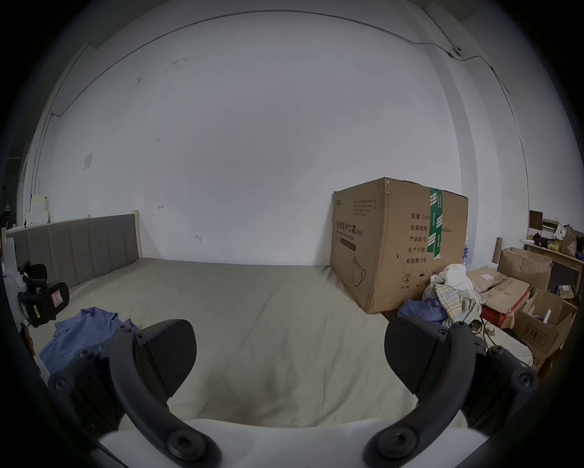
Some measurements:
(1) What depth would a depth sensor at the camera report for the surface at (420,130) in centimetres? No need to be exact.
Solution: It's about 104 centimetres away.
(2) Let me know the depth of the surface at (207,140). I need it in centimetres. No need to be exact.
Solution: I'd estimate 100 centimetres.
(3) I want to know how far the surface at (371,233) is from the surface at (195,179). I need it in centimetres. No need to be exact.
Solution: About 112 centimetres, straight-line.
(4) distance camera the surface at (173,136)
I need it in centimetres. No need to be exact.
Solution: That's 97 centimetres.
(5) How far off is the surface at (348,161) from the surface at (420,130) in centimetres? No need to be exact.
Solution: Roughly 83 centimetres.
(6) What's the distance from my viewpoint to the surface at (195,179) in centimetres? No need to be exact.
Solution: The surface at (195,179) sits about 104 centimetres away.
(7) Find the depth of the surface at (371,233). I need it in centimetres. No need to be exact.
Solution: 60 centimetres or so.
